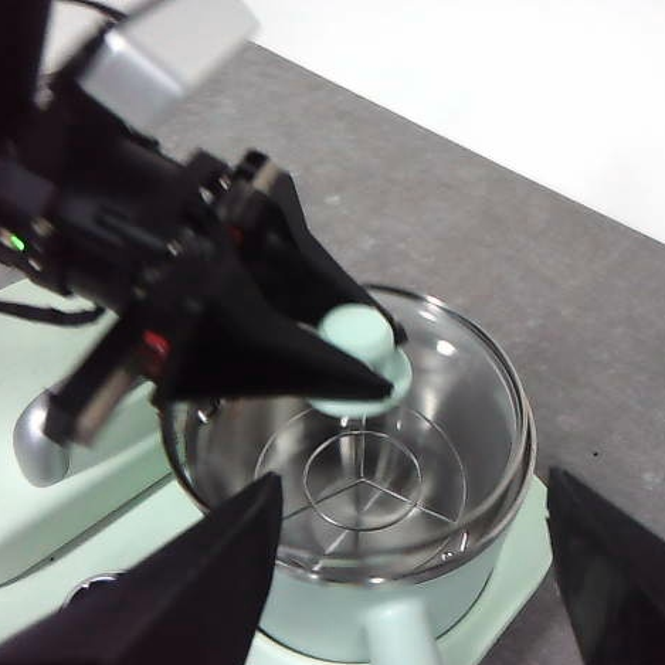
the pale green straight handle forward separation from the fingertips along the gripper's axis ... 81mm.
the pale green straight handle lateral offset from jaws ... Left 4mm.
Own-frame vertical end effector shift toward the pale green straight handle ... Down.
